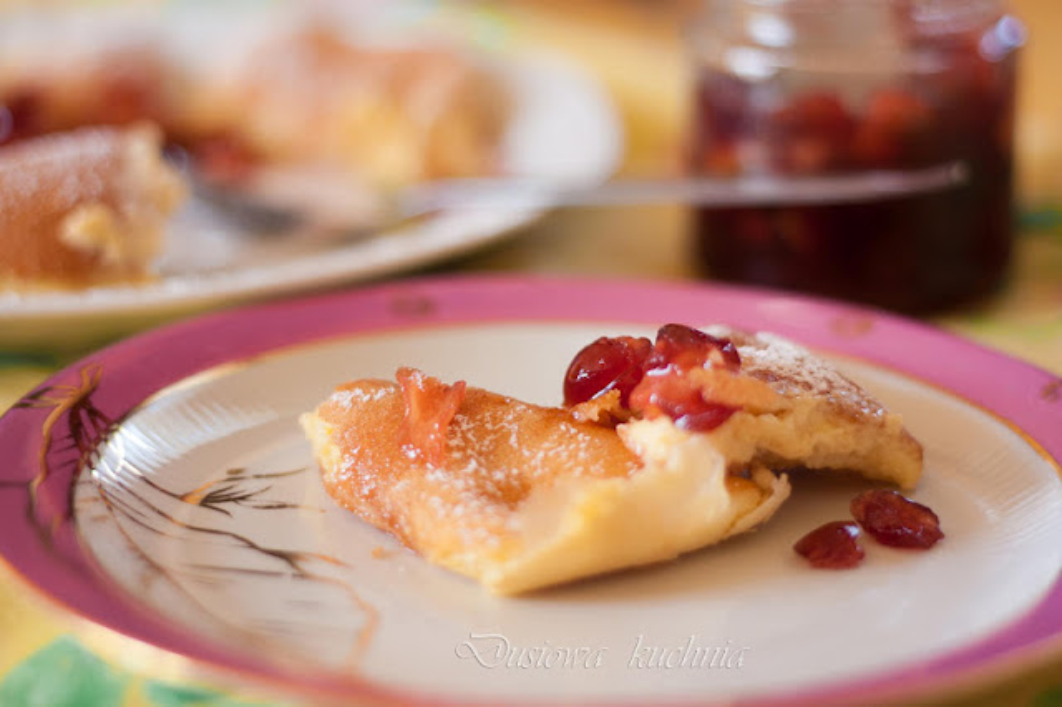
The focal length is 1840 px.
distance from the red jam syrup @ (868, 140) to the spot at pixel (57, 420) is roughly 0.197 m
The image puts the red jam syrup at a depth of 0.418 m.
The spot at pixel (794, 231) lies at roughly 0.429 m from the camera.
